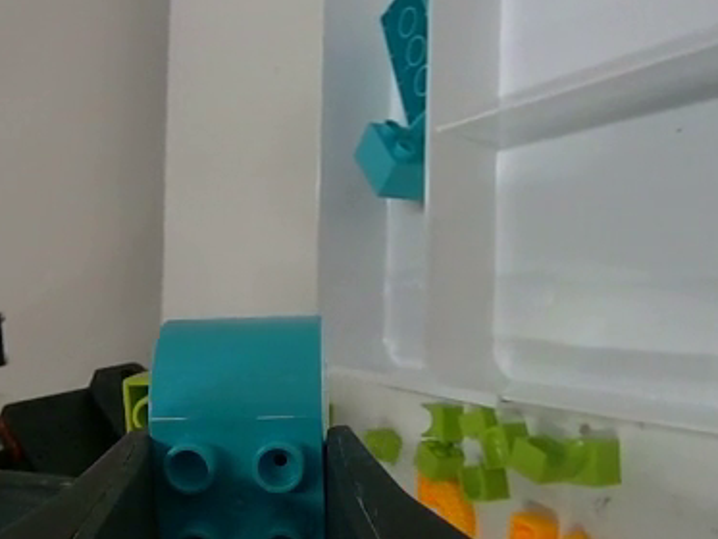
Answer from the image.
distance camera to the point at (636, 18) (meters) = 0.275
sensor-to-point at (578, 461) distance (meters) = 0.278
depth at the point at (557, 235) (meters) = 0.299
depth of the point at (412, 303) (meters) = 0.380
further back: the point at (645, 193) or the point at (0, 185) = point at (0, 185)
